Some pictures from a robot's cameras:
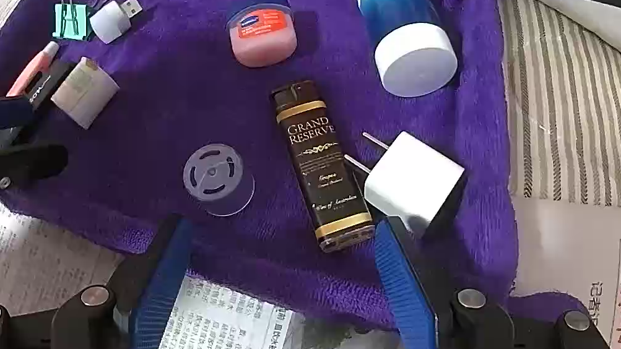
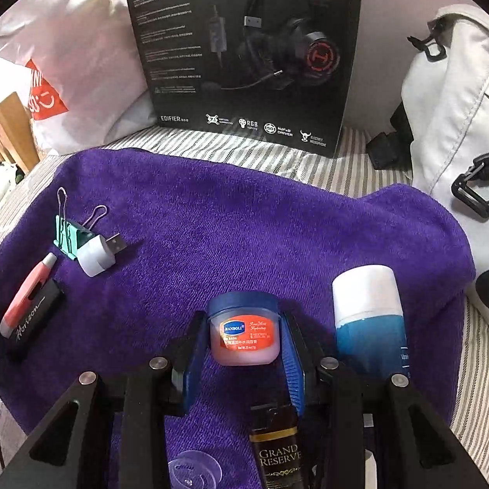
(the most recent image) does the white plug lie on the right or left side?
Left

